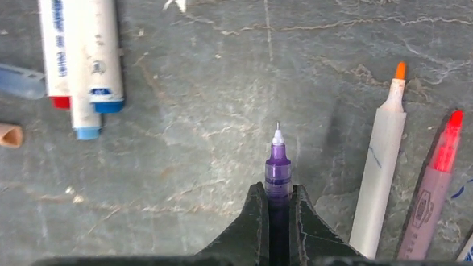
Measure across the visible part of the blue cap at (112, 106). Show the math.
Actual size ≈ 1.4 cm
Opposite edges: (94, 109), (123, 105)
Size in the image = √((123 − 94)² + (109 − 105)²) = 29 px
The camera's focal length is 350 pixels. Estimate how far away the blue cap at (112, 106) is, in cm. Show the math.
Distance from the camera = focal length × actual size ÷ size in the image = 350 × 1.4 ÷ 29 = 16.9 cm
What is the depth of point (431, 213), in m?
0.149
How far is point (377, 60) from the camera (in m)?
0.152
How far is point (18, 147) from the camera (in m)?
0.207
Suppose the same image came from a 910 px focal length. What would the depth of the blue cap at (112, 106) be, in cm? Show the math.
Distance from the camera = focal length × actual size ÷ size in the image = 910 × 1.4 ÷ 29 = 43.9 cm
